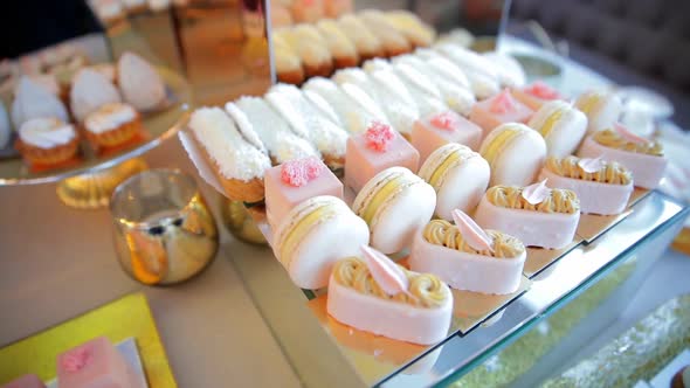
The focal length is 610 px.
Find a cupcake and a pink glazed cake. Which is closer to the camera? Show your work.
Cupcake: at (47, 141), depth ≈ 45.4 cm
Pink glazed cake: at (390, 299), depth ≈ 29.8 cm
Depths: 29.8 < 45.4
Closer to the camera: pink glazed cake
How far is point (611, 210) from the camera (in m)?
0.378
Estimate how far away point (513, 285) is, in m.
0.327
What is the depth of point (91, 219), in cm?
47.3
